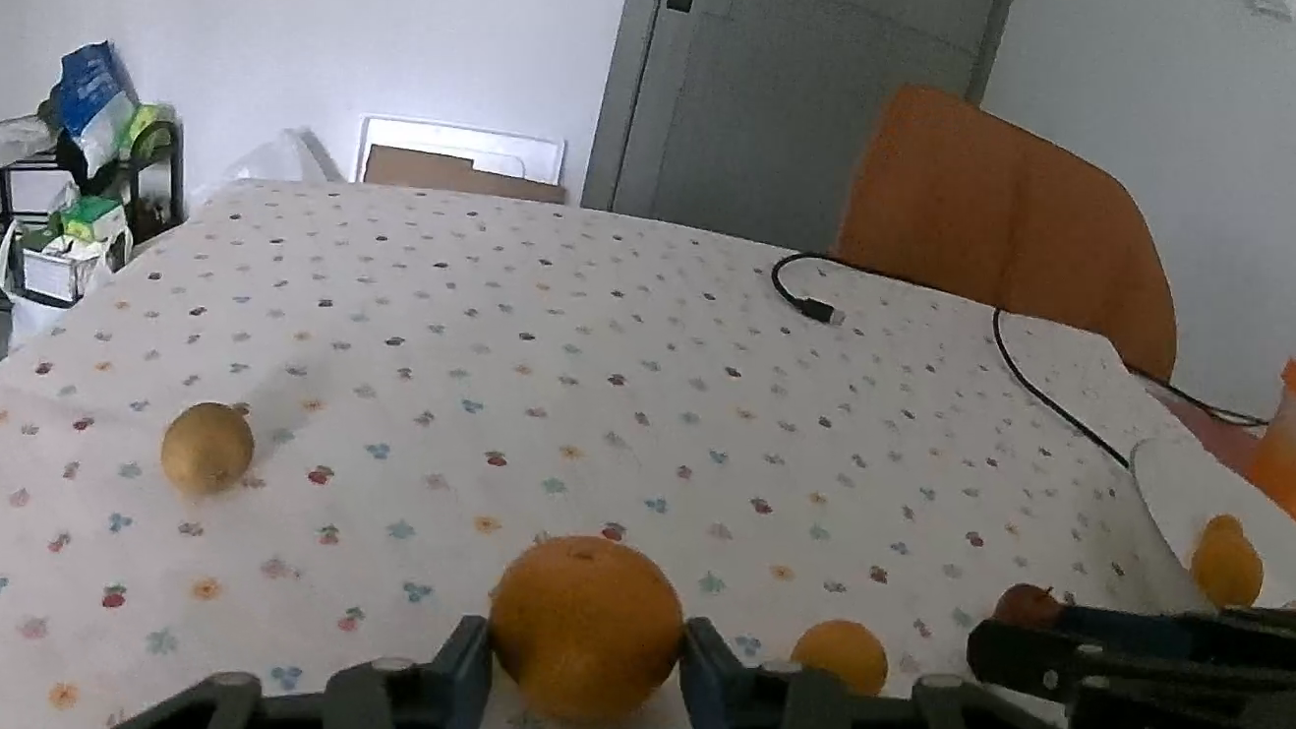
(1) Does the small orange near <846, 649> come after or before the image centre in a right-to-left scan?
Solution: Before.
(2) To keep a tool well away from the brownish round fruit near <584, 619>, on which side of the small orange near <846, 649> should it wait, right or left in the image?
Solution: Right.
